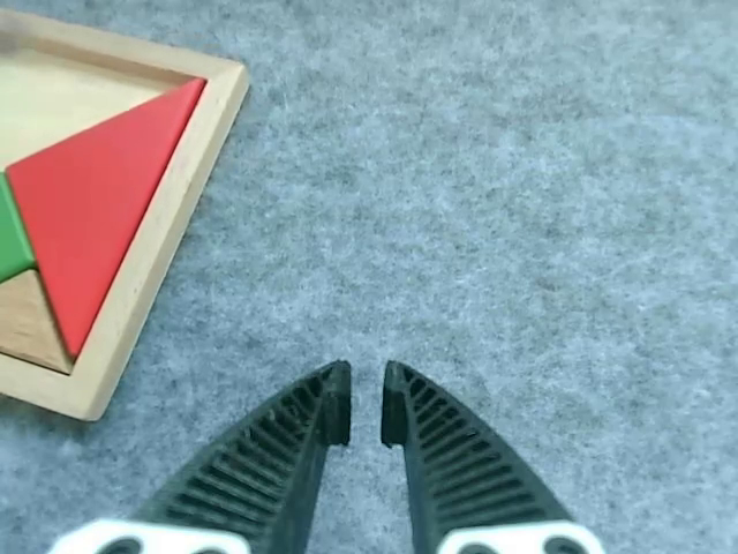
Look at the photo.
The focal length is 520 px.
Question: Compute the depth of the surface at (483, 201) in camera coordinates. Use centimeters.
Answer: 17

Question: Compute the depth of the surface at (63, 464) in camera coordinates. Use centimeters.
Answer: 15

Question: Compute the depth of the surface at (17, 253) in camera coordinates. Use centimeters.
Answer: 16

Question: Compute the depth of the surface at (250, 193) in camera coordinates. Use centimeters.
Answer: 17

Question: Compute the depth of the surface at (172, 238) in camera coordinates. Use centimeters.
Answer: 16

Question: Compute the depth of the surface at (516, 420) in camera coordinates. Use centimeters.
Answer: 15

